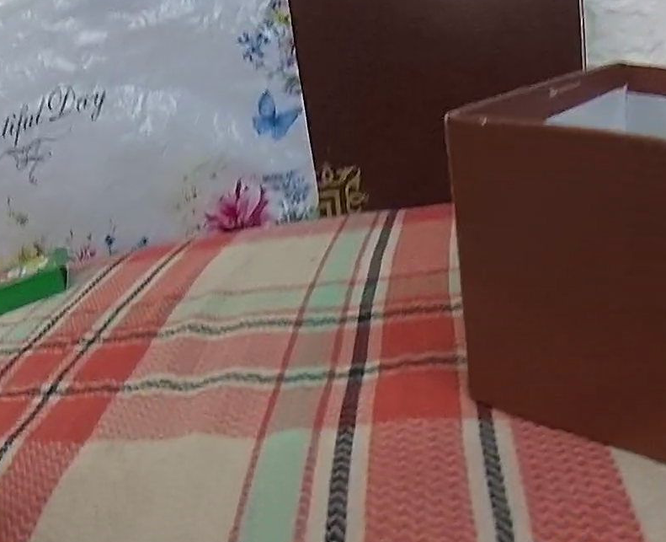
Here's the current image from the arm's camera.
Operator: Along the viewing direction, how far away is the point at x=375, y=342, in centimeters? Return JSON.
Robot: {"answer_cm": 26.8}
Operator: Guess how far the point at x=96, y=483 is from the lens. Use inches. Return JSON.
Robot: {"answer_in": 8.1}
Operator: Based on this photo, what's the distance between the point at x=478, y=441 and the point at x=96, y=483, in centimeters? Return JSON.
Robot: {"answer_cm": 13.5}
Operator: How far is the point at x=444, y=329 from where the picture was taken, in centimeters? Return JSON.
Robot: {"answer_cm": 26.9}
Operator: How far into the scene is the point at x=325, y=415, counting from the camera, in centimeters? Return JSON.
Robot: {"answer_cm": 22.3}
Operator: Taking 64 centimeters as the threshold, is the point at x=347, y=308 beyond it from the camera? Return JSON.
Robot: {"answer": false}
